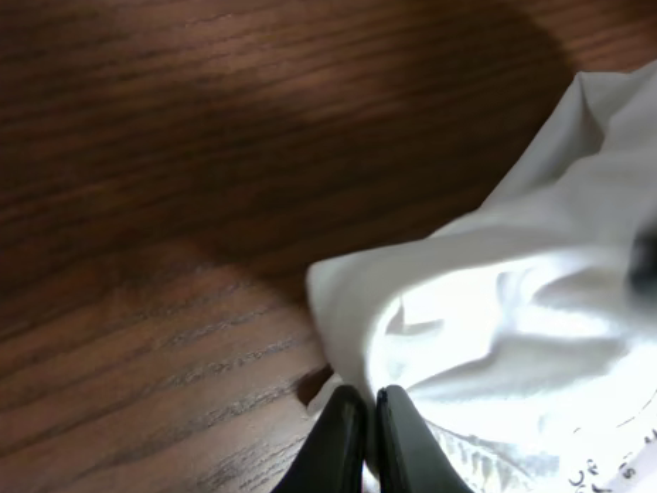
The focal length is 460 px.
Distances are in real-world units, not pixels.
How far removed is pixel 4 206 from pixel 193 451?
90 mm

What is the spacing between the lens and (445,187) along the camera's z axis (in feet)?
0.585

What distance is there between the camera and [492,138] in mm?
186

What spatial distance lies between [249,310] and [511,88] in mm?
141

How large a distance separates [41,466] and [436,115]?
0.567 feet

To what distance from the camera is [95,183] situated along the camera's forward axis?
0.466 feet

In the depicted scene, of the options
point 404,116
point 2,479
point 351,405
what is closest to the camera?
point 351,405

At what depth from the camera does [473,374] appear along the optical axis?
0.153 metres

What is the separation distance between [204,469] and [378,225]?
9.9 cm

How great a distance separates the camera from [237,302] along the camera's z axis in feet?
0.504

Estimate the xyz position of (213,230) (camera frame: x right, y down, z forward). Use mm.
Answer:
(-37, -5, 152)

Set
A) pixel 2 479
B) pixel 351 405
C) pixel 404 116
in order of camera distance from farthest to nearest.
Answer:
pixel 404 116 → pixel 2 479 → pixel 351 405

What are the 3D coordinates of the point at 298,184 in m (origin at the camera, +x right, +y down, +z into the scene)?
(-0.010, -0.021, 0.161)

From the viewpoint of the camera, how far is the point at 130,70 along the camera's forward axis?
146 millimetres

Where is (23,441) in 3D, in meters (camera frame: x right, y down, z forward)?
(-0.085, 0.054, 0.135)

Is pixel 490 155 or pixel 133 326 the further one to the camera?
pixel 490 155

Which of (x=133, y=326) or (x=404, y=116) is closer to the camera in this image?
(x=133, y=326)

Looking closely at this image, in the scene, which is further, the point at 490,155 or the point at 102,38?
the point at 490,155

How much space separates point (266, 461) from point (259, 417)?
1.5 cm

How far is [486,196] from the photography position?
0.184 metres

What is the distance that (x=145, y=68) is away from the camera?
0.482 ft

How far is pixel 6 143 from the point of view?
0.445 ft

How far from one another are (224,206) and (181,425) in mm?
70
